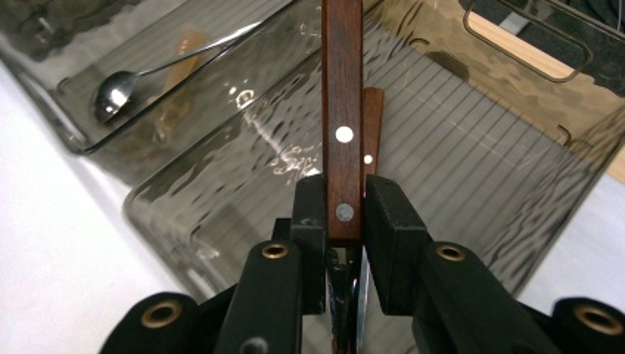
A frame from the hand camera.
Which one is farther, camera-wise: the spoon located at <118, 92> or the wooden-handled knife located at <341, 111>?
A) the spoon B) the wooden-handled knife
A)
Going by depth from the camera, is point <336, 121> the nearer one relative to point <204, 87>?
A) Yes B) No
A)
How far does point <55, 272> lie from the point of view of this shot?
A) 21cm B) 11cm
A)
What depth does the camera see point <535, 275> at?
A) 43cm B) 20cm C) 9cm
B)
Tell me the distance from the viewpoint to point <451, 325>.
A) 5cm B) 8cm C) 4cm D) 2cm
A)
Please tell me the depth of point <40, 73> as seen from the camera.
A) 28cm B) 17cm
A)
